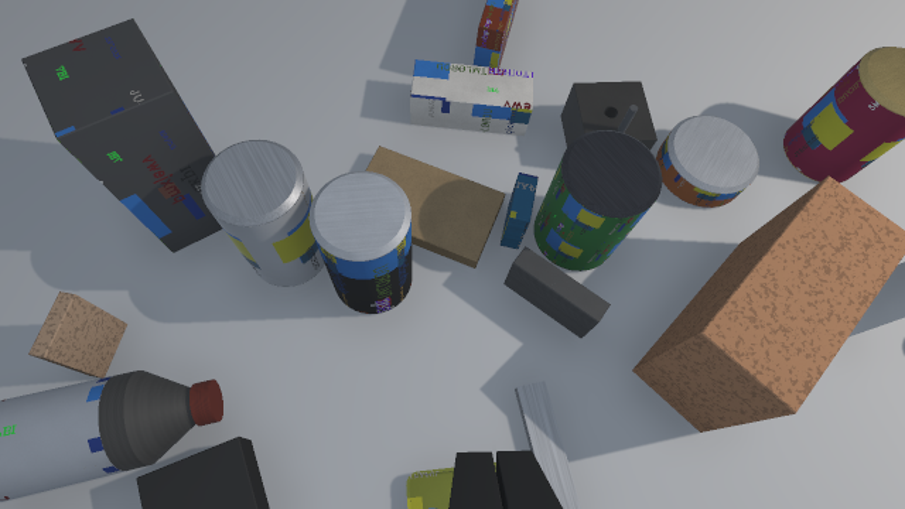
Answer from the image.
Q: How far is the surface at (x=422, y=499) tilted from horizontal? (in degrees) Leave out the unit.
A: 0
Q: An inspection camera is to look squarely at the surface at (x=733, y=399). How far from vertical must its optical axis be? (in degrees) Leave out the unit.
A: 90
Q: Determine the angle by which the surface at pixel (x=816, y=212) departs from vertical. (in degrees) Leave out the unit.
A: 90
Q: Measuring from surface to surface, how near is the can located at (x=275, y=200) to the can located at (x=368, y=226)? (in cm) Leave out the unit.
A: 0.9
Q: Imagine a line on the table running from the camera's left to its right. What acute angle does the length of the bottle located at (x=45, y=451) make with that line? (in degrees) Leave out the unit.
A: 14
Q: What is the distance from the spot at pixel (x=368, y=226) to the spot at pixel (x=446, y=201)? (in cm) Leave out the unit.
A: 14.2
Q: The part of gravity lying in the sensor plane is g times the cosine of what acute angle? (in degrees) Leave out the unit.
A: 66
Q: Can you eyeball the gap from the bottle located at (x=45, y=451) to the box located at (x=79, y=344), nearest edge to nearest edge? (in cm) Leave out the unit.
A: 1.1
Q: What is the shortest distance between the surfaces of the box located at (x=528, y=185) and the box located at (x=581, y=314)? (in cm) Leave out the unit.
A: 1.8
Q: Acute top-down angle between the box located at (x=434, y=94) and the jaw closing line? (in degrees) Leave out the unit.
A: 6
